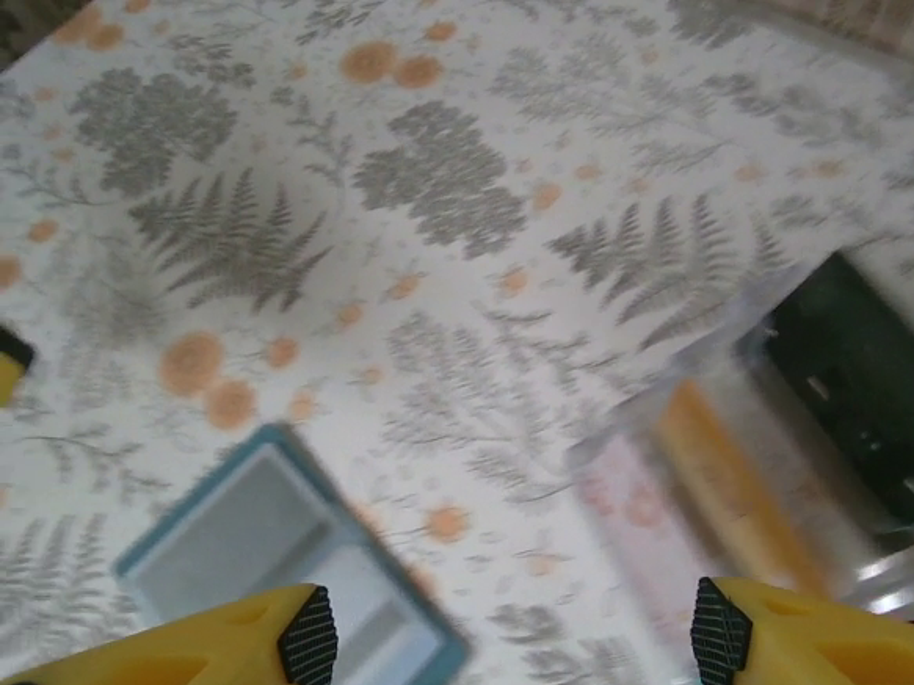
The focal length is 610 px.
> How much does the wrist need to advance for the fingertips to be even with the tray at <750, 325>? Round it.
about 5 in
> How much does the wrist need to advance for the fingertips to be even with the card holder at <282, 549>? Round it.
about 6 in
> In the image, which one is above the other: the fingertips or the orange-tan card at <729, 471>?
the orange-tan card at <729, 471>
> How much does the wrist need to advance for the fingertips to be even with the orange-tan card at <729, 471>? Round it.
about 4 in
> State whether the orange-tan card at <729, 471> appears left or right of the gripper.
right
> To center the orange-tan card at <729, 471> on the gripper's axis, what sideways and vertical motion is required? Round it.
right by 3 in; down by 2 in
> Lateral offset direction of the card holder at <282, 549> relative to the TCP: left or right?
left
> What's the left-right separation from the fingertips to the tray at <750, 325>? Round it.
right by 3 in
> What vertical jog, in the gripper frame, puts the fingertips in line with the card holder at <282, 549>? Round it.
down by 5 in
